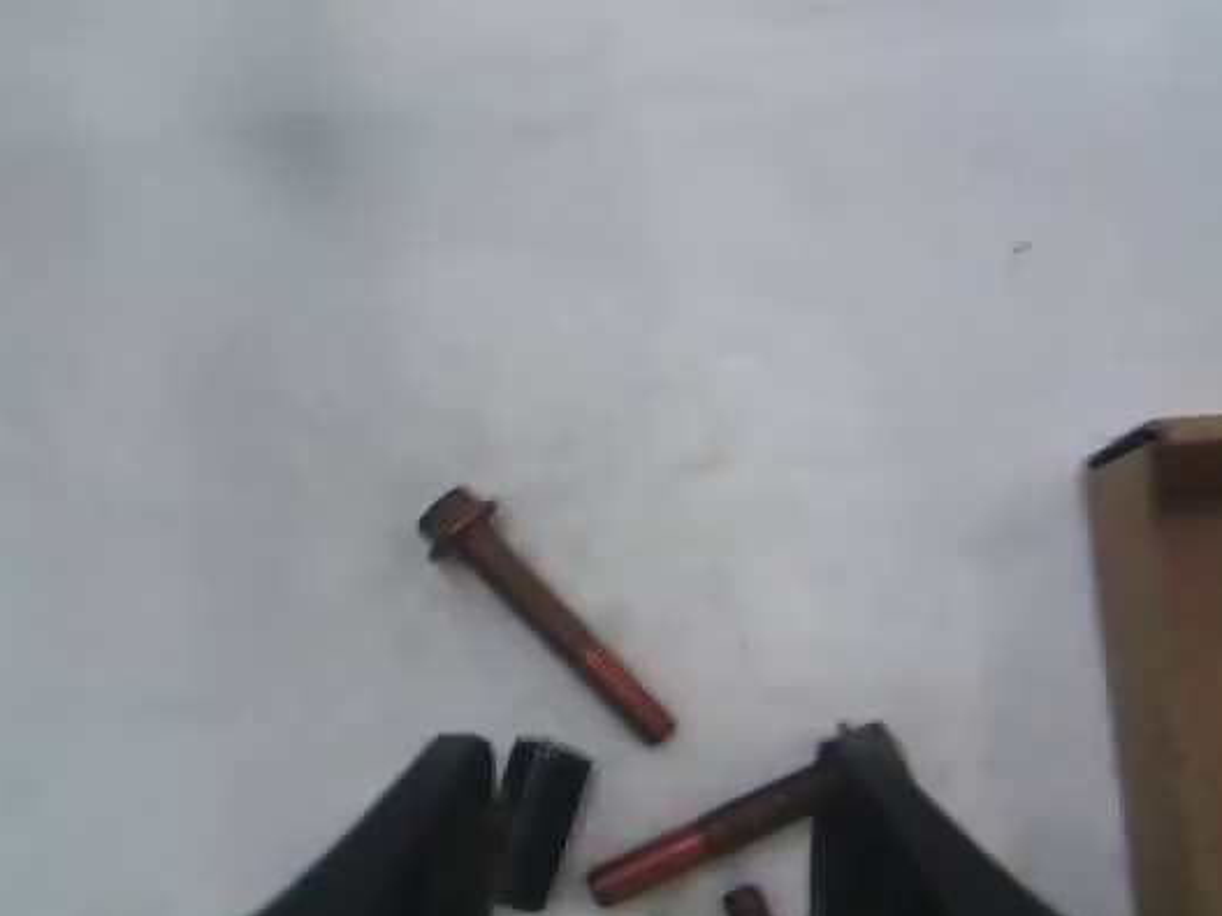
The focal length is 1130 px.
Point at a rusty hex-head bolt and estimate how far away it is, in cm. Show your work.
Position in the image: (457, 527)
Endpoints: (434, 505), (651, 691)
Size in the image = √((651 − 434)² + (691 − 505)²) = 286 px
Real size ≈ 6.5 cm
Distance = focal length × real size ÷ size in the image = 1130 × 6.5 ÷ 286 = 25.7 cm
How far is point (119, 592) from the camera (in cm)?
26.6
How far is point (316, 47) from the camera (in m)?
0.298
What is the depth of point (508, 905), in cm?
24.2
